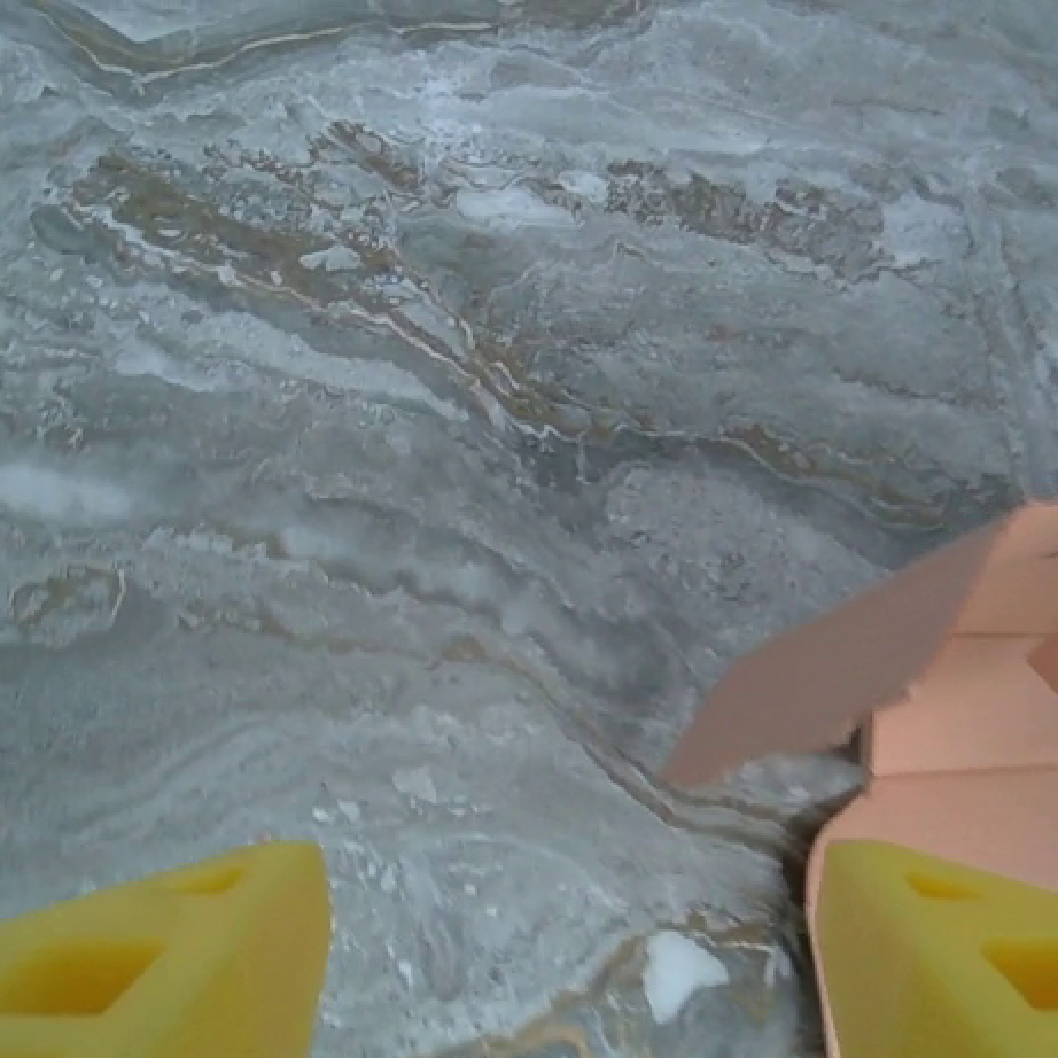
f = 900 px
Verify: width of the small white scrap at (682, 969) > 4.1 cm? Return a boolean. false
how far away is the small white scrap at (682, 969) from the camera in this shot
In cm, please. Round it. Its depth is about 21 cm.
